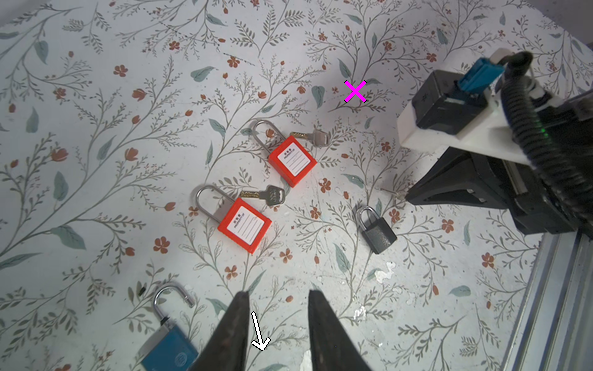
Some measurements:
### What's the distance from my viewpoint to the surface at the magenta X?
301 millimeters

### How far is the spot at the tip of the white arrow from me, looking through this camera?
213 millimeters

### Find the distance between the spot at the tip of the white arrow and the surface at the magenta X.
323 millimeters

